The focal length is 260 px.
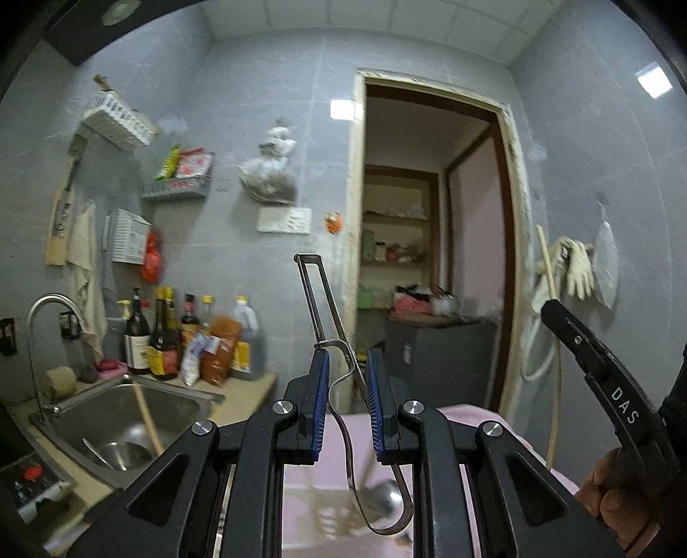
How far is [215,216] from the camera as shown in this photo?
0.81 metres

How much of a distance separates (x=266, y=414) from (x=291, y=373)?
0.81 metres

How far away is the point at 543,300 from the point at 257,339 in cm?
100.0

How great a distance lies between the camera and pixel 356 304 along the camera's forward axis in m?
0.88

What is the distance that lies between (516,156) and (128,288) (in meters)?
1.63

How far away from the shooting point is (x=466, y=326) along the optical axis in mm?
1254

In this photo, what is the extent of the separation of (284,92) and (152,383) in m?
1.13

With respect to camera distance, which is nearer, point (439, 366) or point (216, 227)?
point (216, 227)

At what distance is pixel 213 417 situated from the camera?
1.560 feet

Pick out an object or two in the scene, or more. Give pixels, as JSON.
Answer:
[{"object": "bent metal peeler", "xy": [320, 300]}]

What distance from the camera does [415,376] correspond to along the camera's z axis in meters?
1.22

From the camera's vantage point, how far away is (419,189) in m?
2.23

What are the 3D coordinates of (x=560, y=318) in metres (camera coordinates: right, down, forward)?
(0.142, 0.019, 0.130)

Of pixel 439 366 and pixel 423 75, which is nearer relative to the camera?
pixel 423 75

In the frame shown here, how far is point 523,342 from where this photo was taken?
2.848ft

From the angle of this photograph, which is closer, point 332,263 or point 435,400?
point 332,263

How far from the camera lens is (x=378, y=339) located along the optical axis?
85.96 inches

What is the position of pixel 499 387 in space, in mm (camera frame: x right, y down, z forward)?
(689, 438, 971)
